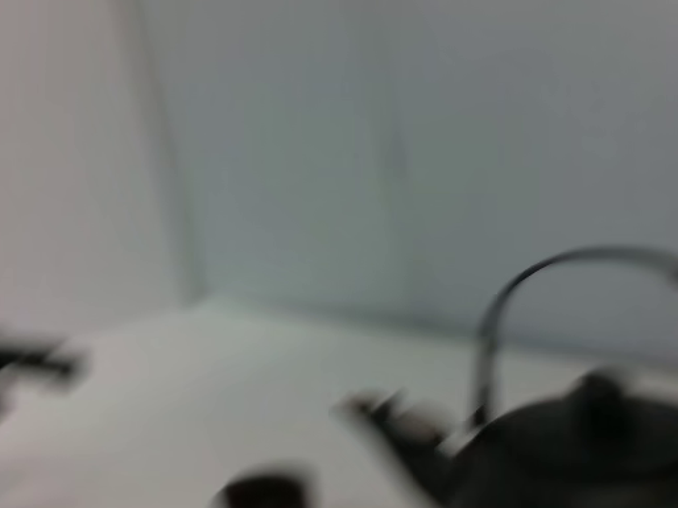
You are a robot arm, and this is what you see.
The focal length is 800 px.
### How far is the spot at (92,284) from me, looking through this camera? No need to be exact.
roughly 94 centimetres

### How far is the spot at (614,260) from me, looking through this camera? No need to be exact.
roughly 60 centimetres

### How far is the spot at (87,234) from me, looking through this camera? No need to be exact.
roughly 93 centimetres

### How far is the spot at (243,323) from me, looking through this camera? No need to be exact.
roughly 94 centimetres

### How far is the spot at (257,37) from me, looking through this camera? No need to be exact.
roughly 79 centimetres

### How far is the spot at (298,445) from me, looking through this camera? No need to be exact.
roughly 57 centimetres

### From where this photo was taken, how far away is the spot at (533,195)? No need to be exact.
roughly 63 centimetres

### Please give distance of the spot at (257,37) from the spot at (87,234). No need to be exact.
roughly 32 centimetres

